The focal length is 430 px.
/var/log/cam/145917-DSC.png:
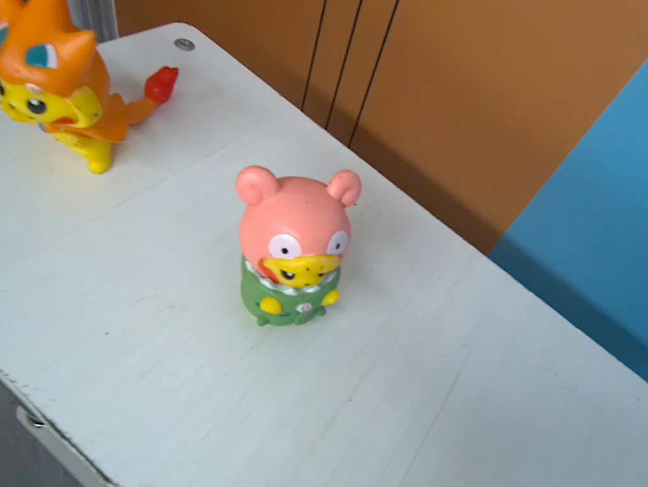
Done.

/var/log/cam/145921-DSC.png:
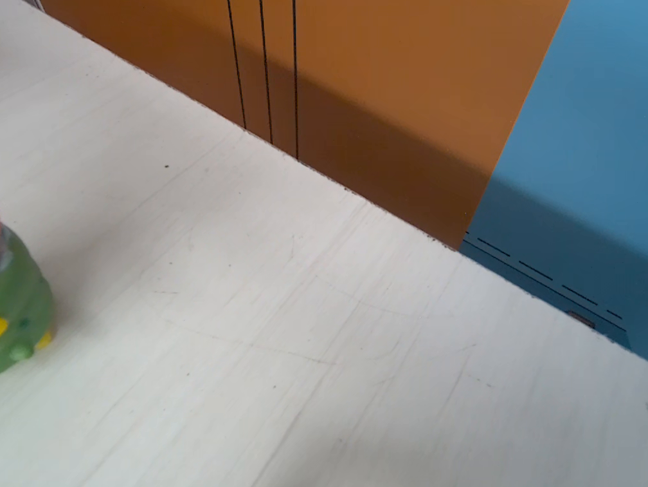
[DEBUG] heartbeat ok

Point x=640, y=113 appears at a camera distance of twenty-six centimetres.
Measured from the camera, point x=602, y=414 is twelve centimetres away.
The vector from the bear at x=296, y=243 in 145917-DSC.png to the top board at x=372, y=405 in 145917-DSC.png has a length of eight centimetres.
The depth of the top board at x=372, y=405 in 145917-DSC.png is eighteen centimetres.
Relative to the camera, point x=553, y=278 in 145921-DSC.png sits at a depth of thirty-eight centimetres.
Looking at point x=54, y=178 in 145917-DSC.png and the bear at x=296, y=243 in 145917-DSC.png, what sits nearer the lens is the bear at x=296, y=243 in 145917-DSC.png.
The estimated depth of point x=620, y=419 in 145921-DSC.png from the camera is twelve centimetres.
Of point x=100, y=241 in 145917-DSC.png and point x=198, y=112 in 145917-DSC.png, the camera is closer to point x=100, y=241 in 145917-DSC.png.
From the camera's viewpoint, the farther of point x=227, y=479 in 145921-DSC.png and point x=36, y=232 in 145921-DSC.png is point x=36, y=232 in 145921-DSC.png.
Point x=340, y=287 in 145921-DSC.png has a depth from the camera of fifteen centimetres.
